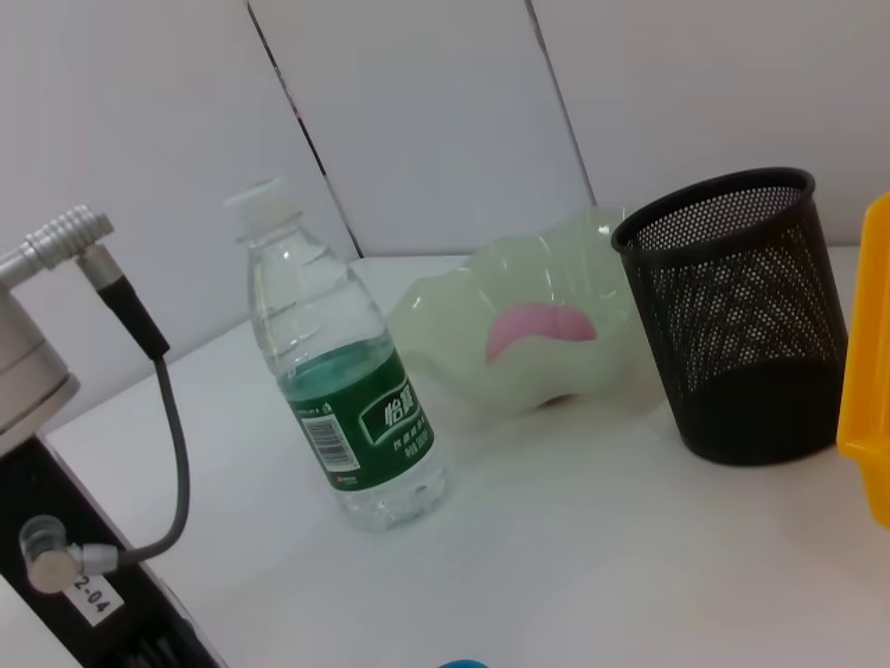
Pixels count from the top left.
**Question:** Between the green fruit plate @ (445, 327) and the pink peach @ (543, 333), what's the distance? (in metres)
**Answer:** It comes to 0.121m.

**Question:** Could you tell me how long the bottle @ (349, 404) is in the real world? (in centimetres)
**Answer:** close to 17.6cm

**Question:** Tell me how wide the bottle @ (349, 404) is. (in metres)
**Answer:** Best guess: 0.059m.

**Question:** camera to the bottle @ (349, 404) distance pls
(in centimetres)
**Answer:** The bottle @ (349, 404) sits about 39.4cm away.

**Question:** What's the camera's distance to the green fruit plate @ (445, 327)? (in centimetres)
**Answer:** About 56.8cm.

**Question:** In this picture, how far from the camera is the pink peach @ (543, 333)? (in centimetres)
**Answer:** Depth: 46.0cm.

